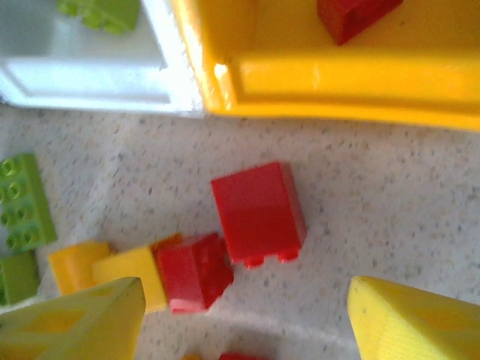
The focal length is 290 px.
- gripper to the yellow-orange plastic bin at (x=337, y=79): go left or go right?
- Right.
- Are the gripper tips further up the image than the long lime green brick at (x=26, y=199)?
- No.
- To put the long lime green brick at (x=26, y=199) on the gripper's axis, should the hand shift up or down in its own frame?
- Down.
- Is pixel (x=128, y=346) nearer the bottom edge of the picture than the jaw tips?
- Yes.
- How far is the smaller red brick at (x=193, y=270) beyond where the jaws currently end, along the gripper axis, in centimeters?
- 3.5 cm.
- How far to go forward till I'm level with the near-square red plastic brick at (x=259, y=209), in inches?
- 1.5 in.
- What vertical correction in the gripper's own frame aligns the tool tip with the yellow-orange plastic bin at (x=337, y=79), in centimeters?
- Up 5.9 cm.
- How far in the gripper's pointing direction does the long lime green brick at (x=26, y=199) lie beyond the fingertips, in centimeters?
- 10.1 cm.
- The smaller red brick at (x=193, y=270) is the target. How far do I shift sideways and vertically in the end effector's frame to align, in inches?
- Left 0.9 in / down 0.9 in.
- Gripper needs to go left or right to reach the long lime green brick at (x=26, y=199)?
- Left.
